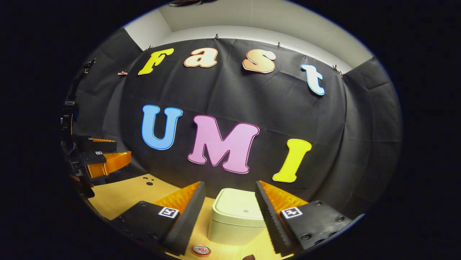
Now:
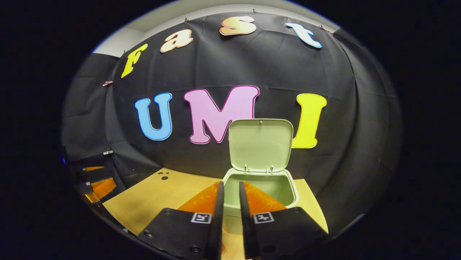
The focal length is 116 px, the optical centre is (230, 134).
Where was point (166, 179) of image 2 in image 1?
[151, 185]
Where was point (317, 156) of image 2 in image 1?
[294, 189]
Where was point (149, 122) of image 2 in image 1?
[152, 129]
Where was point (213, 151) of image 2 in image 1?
[206, 172]
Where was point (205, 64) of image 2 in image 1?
[221, 94]
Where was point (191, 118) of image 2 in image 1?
[195, 139]
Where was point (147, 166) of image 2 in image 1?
[133, 168]
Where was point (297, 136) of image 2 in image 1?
[280, 172]
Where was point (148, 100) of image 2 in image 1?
[158, 109]
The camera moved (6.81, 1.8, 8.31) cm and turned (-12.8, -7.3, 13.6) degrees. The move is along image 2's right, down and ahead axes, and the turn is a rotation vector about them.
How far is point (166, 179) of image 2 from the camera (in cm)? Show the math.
In image 1: (151, 185)
Lens distortion: too large to triangulate
Depth ≈ 66.0 cm
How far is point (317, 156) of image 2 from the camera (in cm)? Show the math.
In image 1: (294, 189)
Lens distortion: too large to triangulate
Depth ≈ 48.7 cm
